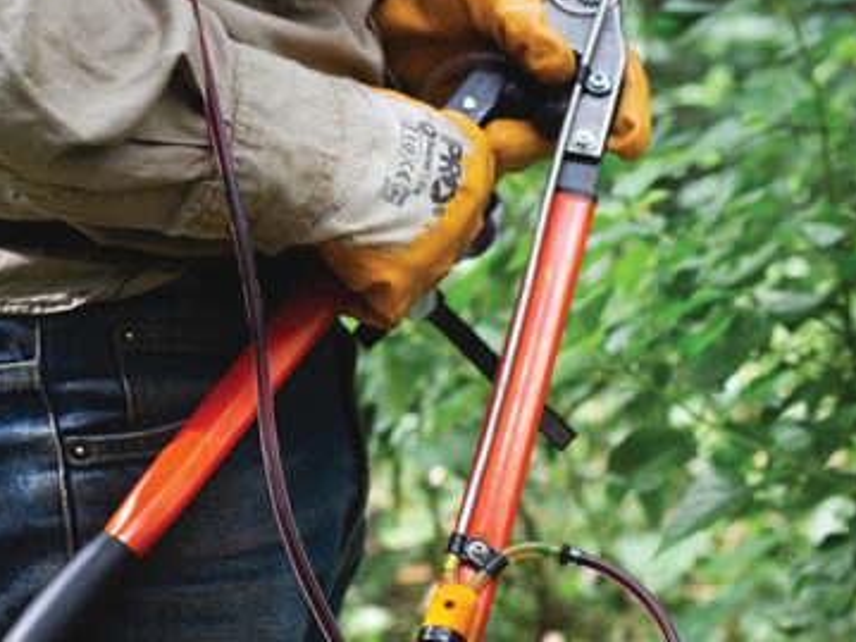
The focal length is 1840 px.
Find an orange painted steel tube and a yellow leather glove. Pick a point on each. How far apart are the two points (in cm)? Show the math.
Orange painted steel tube: pixel (222, 416), depth ≈ 103.8 cm
Yellow leather glove: pixel (485, 22), depth ≈ 120.0 cm
Offset across the image ≈ 28.0 cm
Depth offset = 120.0 − 103.8 = 16.2 cm
Distance = √(offset across the image² + depth offset²) = √(28.0² + 16.2²) = 32.3 cm
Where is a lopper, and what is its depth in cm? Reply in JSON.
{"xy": [323, 304], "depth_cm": 109.1}
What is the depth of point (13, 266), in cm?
101.3
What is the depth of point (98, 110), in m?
0.94
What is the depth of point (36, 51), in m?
0.93
